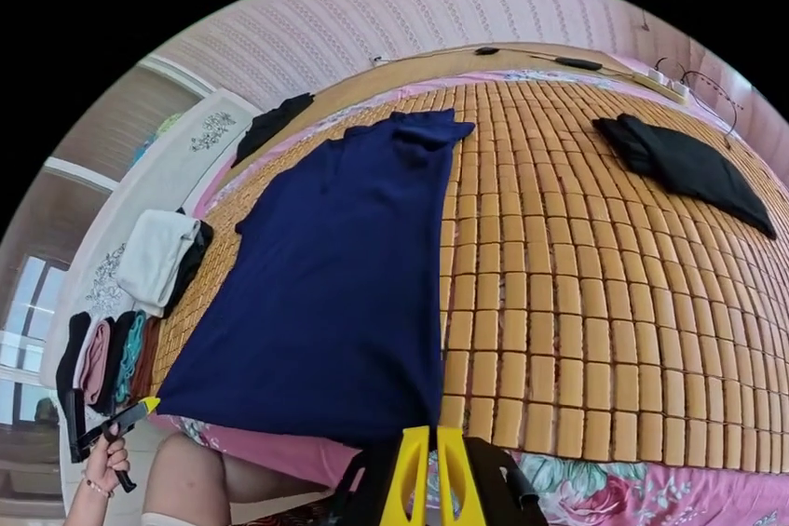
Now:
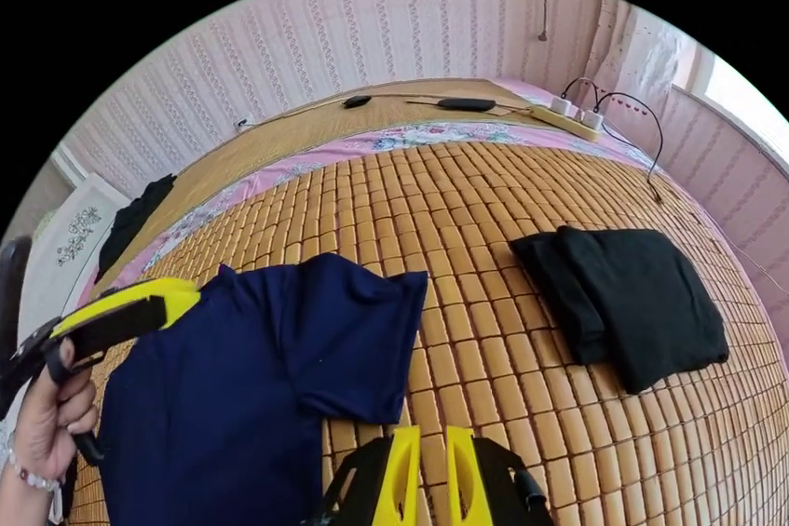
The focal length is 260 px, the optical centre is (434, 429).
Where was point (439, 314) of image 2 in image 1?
[541, 141]
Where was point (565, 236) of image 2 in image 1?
[625, 118]
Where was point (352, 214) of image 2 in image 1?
[489, 105]
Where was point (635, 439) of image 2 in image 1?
[679, 217]
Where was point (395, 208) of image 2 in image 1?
[518, 104]
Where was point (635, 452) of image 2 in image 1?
[680, 223]
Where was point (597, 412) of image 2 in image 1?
[646, 194]
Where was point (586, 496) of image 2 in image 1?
[638, 225]
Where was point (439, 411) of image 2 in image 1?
[535, 170]
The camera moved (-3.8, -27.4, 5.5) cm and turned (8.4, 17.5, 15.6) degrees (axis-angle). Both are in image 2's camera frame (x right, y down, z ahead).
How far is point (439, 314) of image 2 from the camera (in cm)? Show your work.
In image 1: (541, 141)
Lens distortion: too large to triangulate
Estimated depth ≈ 22.4 cm
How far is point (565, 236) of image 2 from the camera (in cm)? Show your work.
In image 1: (625, 118)
Lens distortion: too large to triangulate
Estimated depth ≈ 19.2 cm
